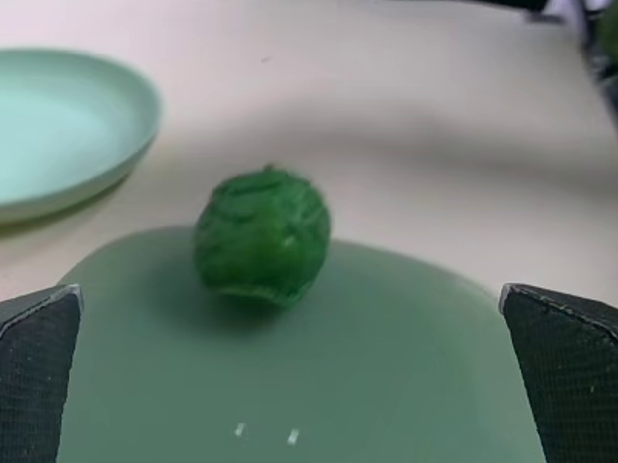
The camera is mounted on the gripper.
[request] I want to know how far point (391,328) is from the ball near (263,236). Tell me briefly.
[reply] Approximately 0.071 m.
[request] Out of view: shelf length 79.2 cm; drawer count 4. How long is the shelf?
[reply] The shelf is 79.2 cm long.
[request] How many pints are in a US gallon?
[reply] 8 pints
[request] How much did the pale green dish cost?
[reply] I can't tell its price from a photo.
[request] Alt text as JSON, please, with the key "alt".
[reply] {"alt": "A shiny, bumpy green object between two dark gripper fingers, with a pale green dish to the left."}
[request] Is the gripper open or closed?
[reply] The gripper is open, with its two fingers wide apart.
